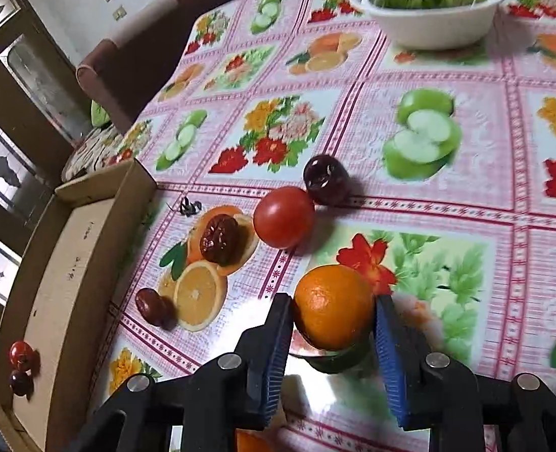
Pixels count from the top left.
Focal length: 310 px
Query: Guess how far the point at (x=363, y=75) is from the lens. (Unit: millimeters) Spell it out.
Result: Two hundred thirty-six millimetres
Query: Pick the nearer of the point at (x=481, y=319) and the point at (x=286, y=144).
Result: The point at (x=481, y=319)
Query: Which has more distance from the camera: the point at (x=176, y=161) or the point at (x=373, y=402)?
Result: The point at (x=176, y=161)
Query: Estimate depth: the point at (x=387, y=89). (Unit: millimeters) Spell it out.
Result: Two hundred eleven millimetres
Query: Quick one: depth of the point at (x=92, y=358)? (Unit: millimeters) Spell it out.
Result: One hundred ninety-seven millimetres
Query: Measure the point at (x=176, y=161) to the point at (x=481, y=319), straight line. (Unit: millimeters) Spell it out.
Result: Two hundred eighty-nine millimetres
